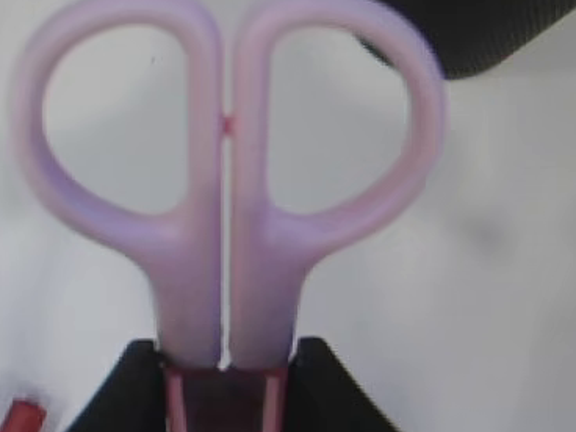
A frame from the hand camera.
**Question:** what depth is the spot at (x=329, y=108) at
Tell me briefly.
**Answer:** The camera sees the spot at (x=329, y=108) at a depth of 28.5 cm.

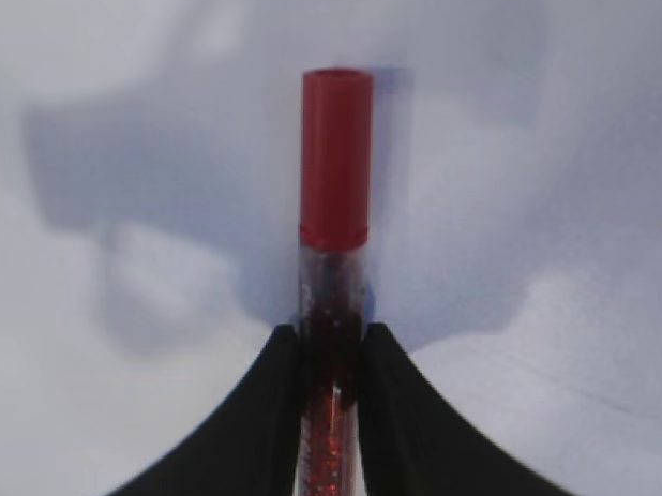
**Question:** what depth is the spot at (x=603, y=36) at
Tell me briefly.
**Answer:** The camera sees the spot at (x=603, y=36) at a depth of 9.2 cm.

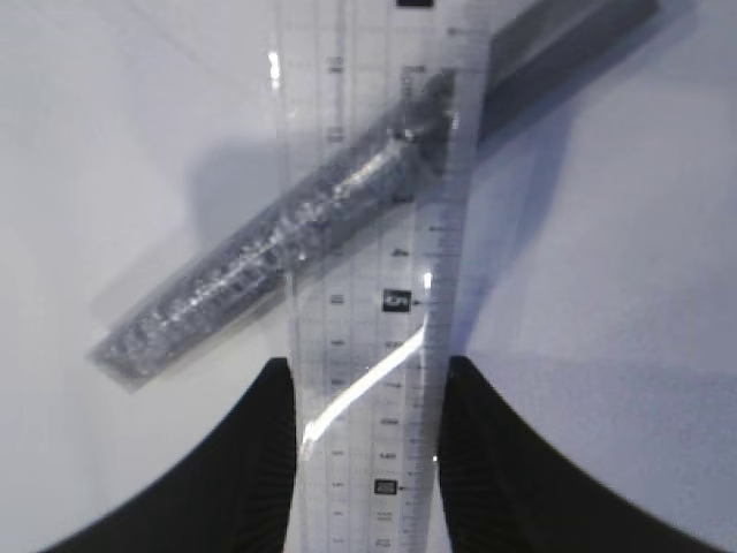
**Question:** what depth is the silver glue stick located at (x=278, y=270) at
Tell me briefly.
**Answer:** The camera sees the silver glue stick located at (x=278, y=270) at a depth of 11.2 cm.

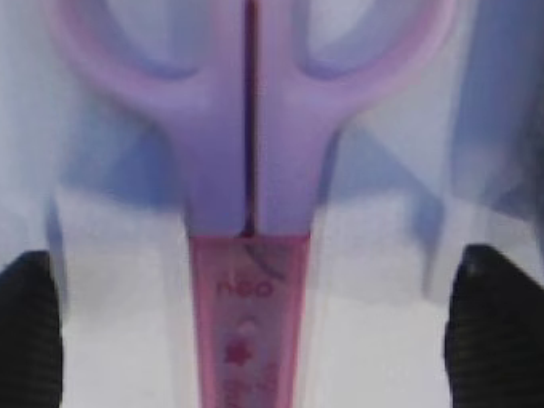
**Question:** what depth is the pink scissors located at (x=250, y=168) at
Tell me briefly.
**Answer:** The camera sees the pink scissors located at (x=250, y=168) at a depth of 11.1 cm.

